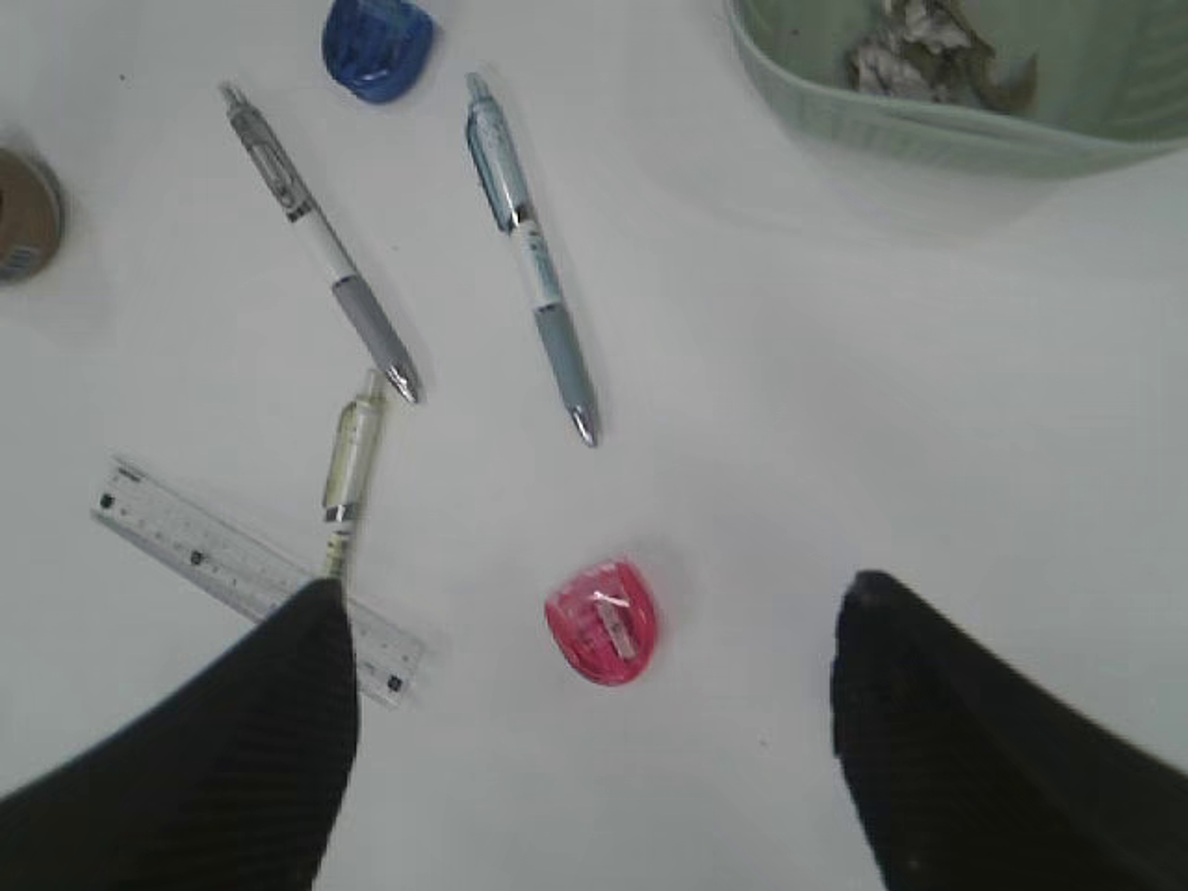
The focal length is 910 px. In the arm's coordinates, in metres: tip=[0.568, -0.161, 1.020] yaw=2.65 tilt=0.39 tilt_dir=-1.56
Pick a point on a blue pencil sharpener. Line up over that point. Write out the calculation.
Blue pencil sharpener: at (377, 41)
Going straight down, the gripper lands at: (695, 426)
Gap right in the image ≈ -0.123 m
Gap up in the image ≈ 0.146 m
Image right, in the arm's axes = (cos(yaw), sin(yaw)) = (cos(2.65), sin(2.65)) = (-0.882, 0.472)
Image up, in the arm's axes = (-sin(yaw), cos(yaw)) = (-0.472, -0.882)
Move = gap right × image right + gap up × image up = -0.123 × (-0.882, 0.472) + 0.146 × (-0.472, -0.882) = (0.040, -0.187) m
New position = tip + move = (0.568, -0.161) + (0.040, -0.187) = (0.608, -0.348) m
Length of the move = √(0.040² + (-0.187)²) = 0.191 m
Lined up before moving (within 0.02 m)? 0.191 ≥ 0.02, so no
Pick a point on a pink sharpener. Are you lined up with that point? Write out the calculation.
Pink sharpener: at (600, 617)
Going straight down, the gripper lands at: (695, 426)
Gap right in the image ≈ -0.034 m
Gap up in the image ≈ -0.069 m
Image right, in the arm's axes = (cos(yaw), sin(yaw)) = (cos(2.65), sin(2.65)) = (-0.882, 0.472)
Image up, in the arm's axes = (-sin(yaw), cos(yaw)) = (-0.472, -0.882)
Move = gap right × image right + gap up × image up = -0.034 × (-0.882, 0.472) + (-0.069) × (-0.472, -0.882) = (0.063, 0.045) m
New position = tip + move = (0.568, -0.161) + (0.063, 0.045) = (0.631, -0.116) m
Length of the move = √(0.063² + 0.045²) = 0.077 m
Lined up (within 0.02 m)? 0.077 ≥ 0.02, so no
